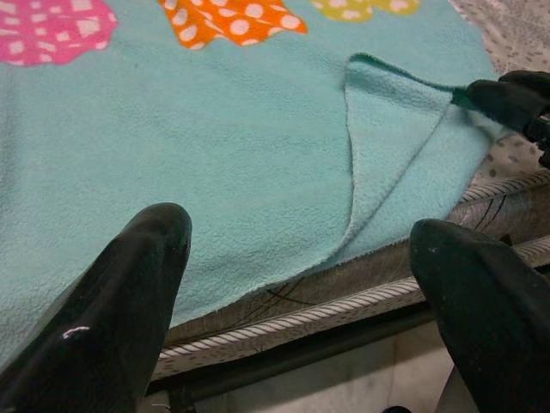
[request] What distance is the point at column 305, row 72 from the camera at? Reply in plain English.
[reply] 29.9 cm from the camera.
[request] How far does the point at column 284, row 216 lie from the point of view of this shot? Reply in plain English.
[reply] Depth: 21.5 cm.
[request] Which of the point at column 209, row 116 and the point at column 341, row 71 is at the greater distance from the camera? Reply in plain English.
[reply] My answer is the point at column 341, row 71.
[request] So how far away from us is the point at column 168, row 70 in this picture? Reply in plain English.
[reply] Somewhere near 28.4 cm.
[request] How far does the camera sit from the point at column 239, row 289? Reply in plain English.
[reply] The point at column 239, row 289 sits about 20.2 cm away.
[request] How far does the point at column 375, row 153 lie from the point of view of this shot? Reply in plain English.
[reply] It's roughly 24.7 cm from the lens.
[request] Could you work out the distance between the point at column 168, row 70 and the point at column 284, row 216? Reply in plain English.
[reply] Roughly 16.5 cm.
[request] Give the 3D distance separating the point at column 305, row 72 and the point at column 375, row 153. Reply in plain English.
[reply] The distance is about 10.4 cm.
